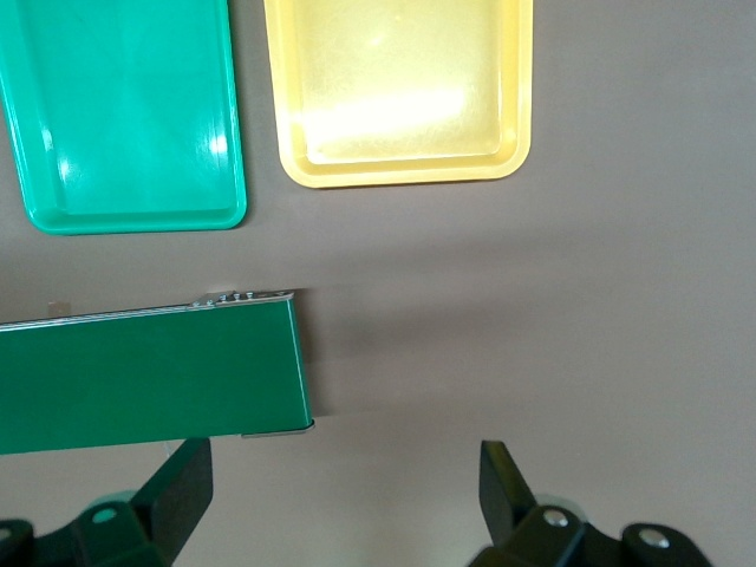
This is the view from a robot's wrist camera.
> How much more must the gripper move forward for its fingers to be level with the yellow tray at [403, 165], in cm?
Roughly 35.8 cm.
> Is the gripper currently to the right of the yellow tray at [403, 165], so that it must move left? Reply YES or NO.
NO.
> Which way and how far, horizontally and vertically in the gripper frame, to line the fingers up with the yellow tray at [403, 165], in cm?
Right: 3.9 cm, up: 15.1 cm.
